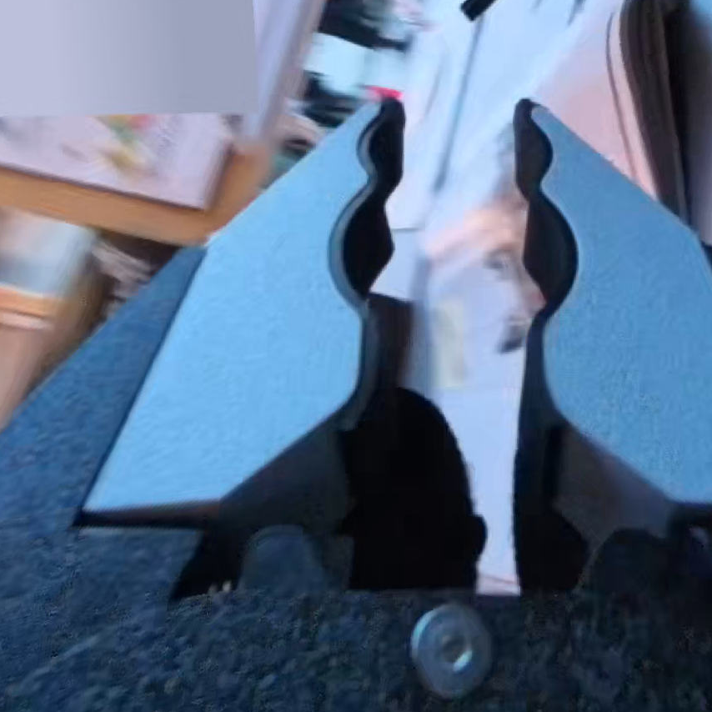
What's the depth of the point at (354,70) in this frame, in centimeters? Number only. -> 362.6
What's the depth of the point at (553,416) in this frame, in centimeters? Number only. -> 7.3
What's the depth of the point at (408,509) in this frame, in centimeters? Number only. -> 13.1
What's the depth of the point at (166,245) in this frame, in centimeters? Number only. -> 40.2
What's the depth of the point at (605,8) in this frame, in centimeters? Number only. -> 21.2
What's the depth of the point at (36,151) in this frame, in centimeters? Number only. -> 44.1
